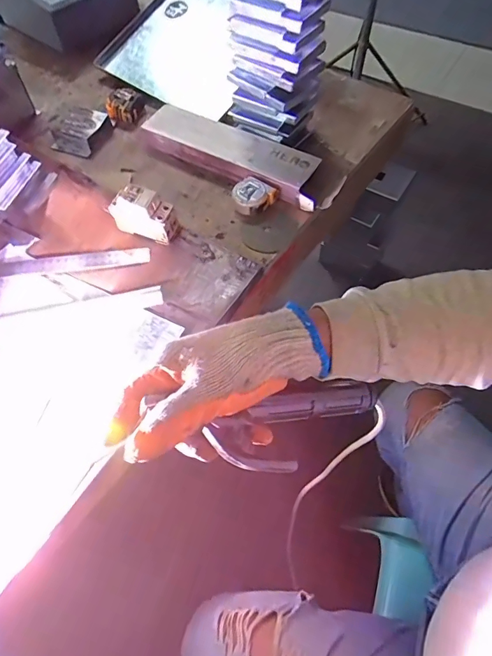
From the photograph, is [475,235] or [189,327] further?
[475,235]

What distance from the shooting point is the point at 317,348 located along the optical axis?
0.31m

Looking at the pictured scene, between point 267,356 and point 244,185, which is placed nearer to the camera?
point 267,356

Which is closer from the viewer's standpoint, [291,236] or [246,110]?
[291,236]

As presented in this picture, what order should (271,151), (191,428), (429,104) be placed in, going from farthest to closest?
(429,104), (271,151), (191,428)

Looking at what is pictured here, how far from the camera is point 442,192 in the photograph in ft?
3.94

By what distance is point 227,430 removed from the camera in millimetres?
308

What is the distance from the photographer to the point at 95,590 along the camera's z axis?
623 millimetres

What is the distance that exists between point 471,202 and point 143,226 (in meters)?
1.12

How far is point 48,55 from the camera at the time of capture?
34.15 inches

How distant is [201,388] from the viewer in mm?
280

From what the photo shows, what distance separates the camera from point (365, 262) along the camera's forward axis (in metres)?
1.28

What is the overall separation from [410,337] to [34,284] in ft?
1.58

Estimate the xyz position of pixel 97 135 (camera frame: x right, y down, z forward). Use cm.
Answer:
(-26.1, -33.9, 72.4)

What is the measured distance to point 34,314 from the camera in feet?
1.68

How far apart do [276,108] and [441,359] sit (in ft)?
1.65

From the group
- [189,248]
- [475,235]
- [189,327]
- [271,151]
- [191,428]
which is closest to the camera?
[191,428]

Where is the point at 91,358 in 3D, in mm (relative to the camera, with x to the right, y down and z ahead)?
(-189, 37, 501)

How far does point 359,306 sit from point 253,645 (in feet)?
1.46

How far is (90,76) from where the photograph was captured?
822mm

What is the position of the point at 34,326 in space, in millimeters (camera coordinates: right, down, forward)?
(-259, -2, 504)

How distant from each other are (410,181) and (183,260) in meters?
0.82

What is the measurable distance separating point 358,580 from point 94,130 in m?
0.90
